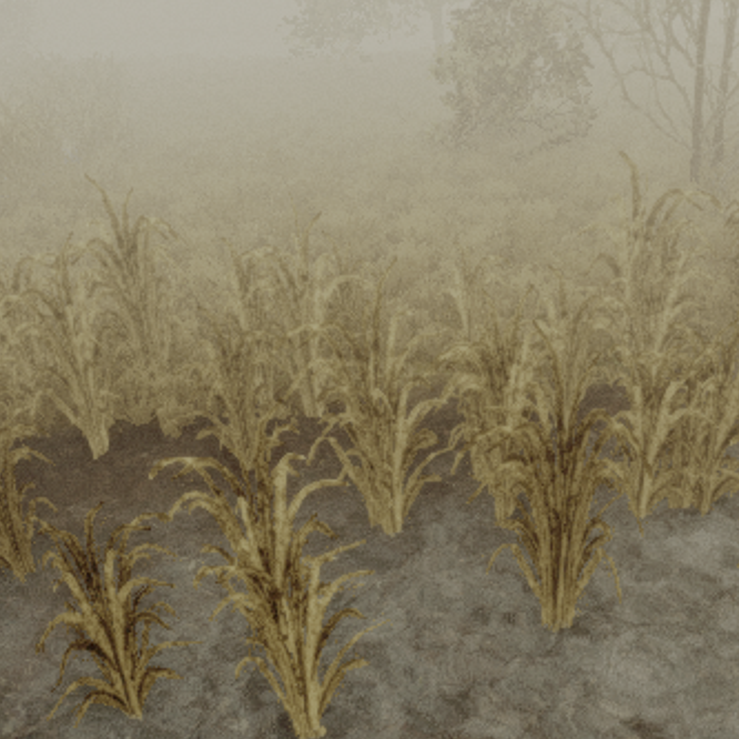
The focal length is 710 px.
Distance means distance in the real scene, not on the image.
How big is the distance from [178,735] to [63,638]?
3.49 feet

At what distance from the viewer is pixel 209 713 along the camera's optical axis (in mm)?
4039

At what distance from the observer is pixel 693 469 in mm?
4515

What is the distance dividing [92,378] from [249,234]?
14.5ft

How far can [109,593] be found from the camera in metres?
3.53

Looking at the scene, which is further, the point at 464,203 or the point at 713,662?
the point at 464,203

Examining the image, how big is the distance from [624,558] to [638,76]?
19251 millimetres

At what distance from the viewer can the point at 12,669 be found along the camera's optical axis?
14.4ft

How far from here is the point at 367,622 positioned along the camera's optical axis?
4437 mm

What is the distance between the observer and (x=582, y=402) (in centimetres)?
615

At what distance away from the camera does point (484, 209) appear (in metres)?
9.85

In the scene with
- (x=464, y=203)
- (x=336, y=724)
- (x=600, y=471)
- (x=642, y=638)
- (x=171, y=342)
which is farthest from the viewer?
(x=464, y=203)

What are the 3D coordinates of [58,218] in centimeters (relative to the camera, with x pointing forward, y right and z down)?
(1172, -514, -258)

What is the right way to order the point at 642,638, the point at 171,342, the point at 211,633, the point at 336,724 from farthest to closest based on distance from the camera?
the point at 171,342, the point at 211,633, the point at 642,638, the point at 336,724

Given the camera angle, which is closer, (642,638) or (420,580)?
(642,638)

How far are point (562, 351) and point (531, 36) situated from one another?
33.6 feet

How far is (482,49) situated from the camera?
1231 centimetres

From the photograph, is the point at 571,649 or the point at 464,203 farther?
the point at 464,203

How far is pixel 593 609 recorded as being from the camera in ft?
14.4

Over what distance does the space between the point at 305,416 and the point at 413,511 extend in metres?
1.54

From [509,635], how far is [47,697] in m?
2.58

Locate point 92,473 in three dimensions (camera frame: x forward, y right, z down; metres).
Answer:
(5.86, -2.19, 0.78)

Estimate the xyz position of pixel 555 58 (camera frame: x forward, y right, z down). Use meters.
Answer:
(12.46, 3.47, -5.81)
